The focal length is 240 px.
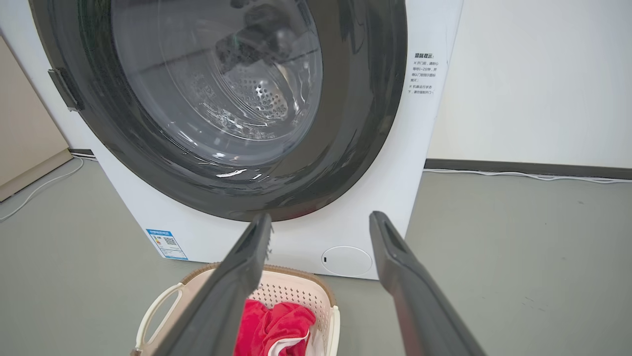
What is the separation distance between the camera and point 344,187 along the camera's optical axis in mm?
401

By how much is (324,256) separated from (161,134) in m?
0.42

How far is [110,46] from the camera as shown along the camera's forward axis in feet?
1.14

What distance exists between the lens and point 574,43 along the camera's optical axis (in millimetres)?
666

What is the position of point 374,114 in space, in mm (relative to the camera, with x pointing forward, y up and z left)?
(327, 111, -78)

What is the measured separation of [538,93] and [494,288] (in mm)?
673

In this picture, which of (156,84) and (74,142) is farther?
(74,142)

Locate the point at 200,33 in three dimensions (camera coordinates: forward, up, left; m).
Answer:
(0.351, 0.242, 0.172)

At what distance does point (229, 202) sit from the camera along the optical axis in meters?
0.46

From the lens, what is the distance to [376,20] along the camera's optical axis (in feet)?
0.88

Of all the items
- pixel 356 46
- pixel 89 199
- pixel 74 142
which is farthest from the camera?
pixel 74 142

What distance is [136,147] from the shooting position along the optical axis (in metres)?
0.44

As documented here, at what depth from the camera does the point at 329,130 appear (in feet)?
1.17

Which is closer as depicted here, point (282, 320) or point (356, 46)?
point (356, 46)

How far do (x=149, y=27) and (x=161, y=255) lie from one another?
56.6cm

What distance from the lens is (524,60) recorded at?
722 mm

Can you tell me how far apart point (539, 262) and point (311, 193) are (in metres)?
0.68

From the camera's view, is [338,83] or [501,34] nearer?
[338,83]

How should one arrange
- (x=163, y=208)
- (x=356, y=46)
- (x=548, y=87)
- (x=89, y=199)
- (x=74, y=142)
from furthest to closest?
(x=74, y=142) > (x=89, y=199) > (x=548, y=87) > (x=163, y=208) > (x=356, y=46)

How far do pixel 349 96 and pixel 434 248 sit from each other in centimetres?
55.3

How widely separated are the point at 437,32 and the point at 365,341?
55.3 centimetres

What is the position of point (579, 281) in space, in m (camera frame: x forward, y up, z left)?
(0.584, -0.216, -0.673)

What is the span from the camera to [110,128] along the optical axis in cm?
41.8
